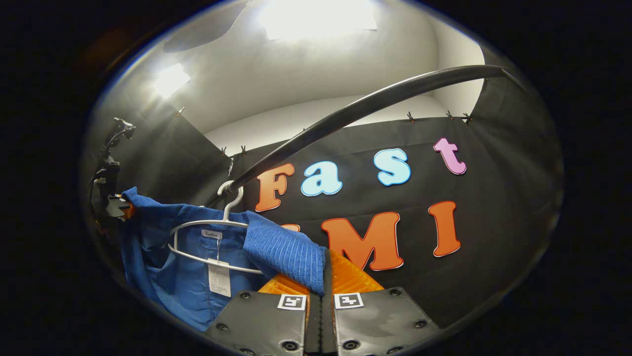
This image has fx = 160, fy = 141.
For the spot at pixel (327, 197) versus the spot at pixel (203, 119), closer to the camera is the spot at pixel (327, 197).
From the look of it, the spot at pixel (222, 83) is 144.7cm from the camera.
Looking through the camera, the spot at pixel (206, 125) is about 207.0cm away.
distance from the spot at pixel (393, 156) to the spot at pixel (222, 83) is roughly 228.5cm
